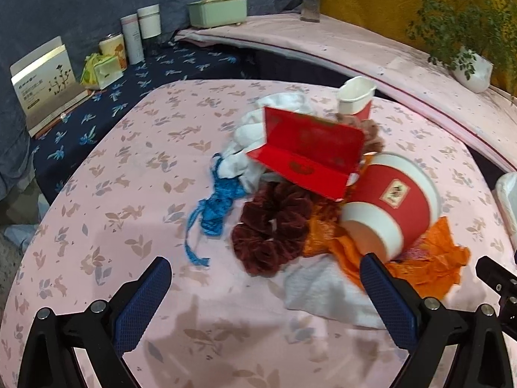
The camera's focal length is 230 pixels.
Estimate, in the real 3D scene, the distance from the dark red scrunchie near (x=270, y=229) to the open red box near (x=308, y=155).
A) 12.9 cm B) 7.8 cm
B) 7.8 cm
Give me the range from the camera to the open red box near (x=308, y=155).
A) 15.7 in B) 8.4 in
B) 8.4 in
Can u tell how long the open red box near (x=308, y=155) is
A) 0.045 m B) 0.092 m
B) 0.092 m
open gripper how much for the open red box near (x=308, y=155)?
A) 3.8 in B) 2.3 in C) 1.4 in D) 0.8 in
B) 2.3 in
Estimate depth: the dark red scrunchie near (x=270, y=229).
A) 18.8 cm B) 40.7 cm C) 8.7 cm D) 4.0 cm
A) 18.8 cm
